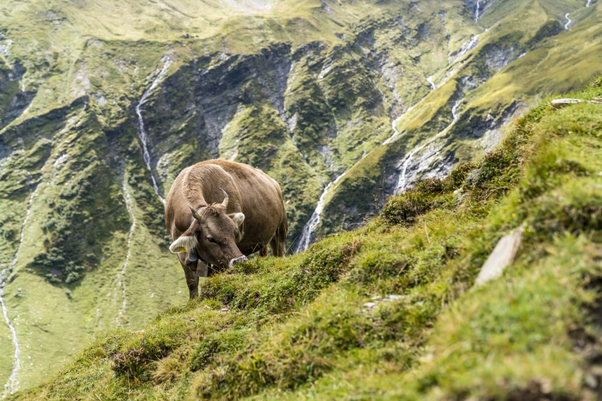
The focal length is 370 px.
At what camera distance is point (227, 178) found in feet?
51.3

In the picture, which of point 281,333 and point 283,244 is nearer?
point 281,333

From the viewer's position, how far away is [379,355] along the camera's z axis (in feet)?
14.5

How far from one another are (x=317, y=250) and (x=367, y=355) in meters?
4.34

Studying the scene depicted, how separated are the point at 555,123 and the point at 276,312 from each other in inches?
242

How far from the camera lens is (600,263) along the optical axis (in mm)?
3244

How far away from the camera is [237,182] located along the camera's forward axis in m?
16.7

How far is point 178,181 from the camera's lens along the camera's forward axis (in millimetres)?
15328

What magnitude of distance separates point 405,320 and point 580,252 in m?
2.09

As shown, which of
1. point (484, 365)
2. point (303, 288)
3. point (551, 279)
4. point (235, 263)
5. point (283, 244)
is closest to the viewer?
point (484, 365)

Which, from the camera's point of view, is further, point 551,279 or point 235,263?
point 235,263

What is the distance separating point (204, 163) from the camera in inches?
625

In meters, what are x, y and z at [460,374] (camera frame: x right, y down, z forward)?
(1.24, 1.35, 2.87)

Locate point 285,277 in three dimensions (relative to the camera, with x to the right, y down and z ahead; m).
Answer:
(-0.35, 1.77, 8.42)

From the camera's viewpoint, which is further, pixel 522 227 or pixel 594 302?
pixel 522 227

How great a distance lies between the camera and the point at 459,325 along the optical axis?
10.9 feet

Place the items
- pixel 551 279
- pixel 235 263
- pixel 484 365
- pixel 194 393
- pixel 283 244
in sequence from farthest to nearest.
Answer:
pixel 283 244 > pixel 235 263 > pixel 194 393 > pixel 551 279 > pixel 484 365

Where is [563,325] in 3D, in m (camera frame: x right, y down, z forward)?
(2.06, 0.98, 2.89)

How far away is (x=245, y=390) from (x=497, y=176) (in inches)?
244

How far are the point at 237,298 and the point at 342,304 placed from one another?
4.17 m

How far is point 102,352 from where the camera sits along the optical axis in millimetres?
9641

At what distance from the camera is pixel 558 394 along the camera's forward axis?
8.38 feet

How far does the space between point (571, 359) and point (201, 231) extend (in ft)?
35.7
